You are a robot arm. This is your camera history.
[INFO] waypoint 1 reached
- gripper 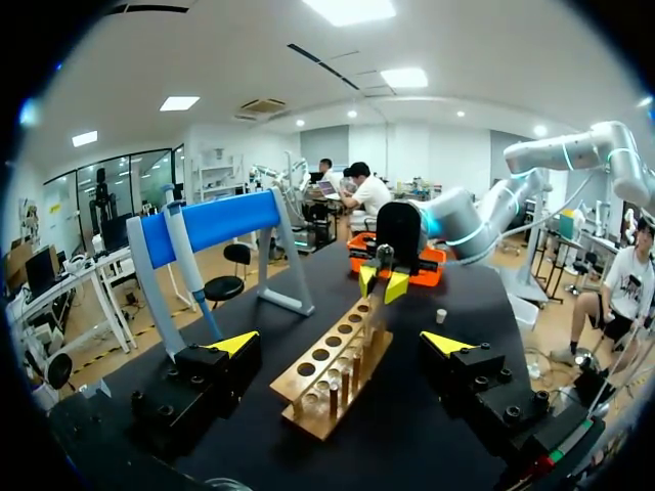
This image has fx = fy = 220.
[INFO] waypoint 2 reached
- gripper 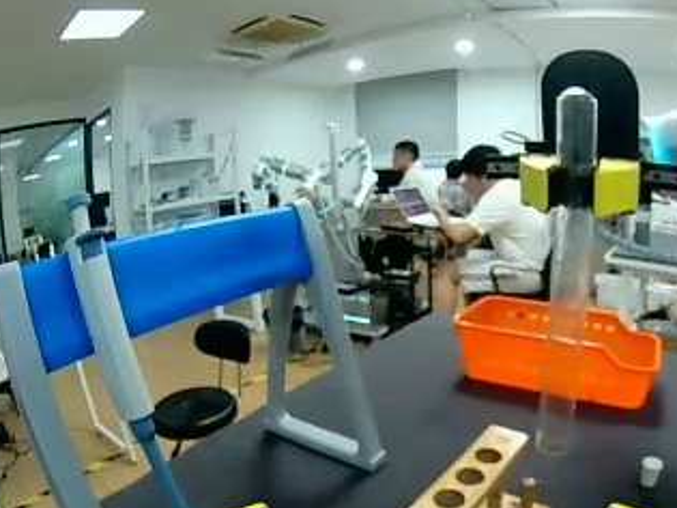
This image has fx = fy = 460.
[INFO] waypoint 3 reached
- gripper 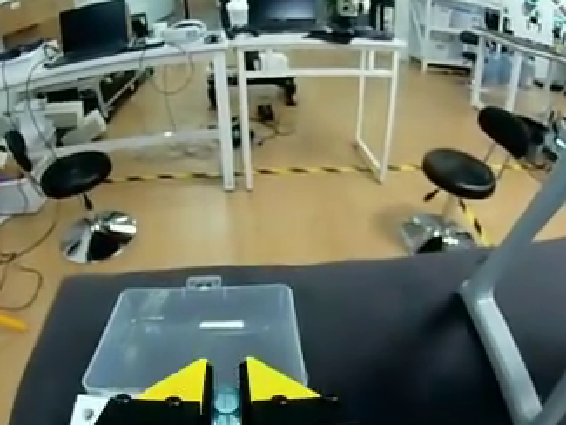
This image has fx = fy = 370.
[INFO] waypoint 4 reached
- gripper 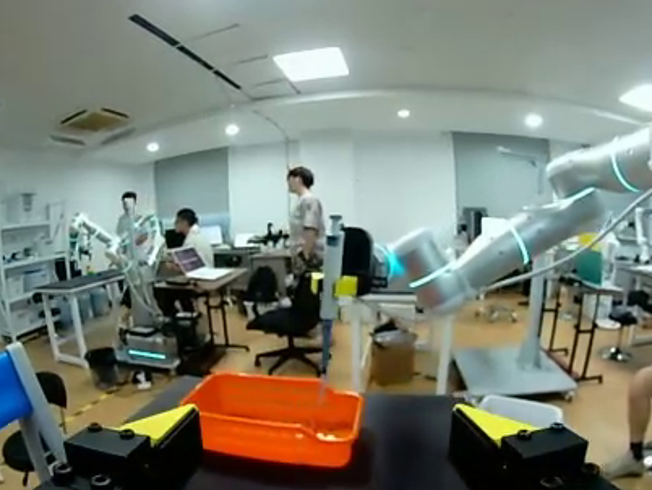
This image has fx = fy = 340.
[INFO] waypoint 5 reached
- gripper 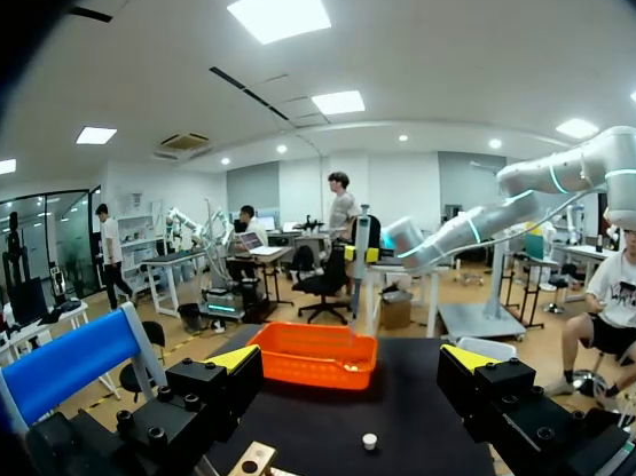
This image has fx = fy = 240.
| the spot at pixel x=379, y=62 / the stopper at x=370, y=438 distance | 2.63 m. |
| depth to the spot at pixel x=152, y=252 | 4.17 m. |
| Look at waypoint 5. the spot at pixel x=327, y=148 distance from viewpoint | 4.84 m. |
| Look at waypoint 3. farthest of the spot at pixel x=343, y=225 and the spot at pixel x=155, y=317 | The spot at pixel x=343, y=225. |
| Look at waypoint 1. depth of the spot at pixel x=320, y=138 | 5.66 m. |
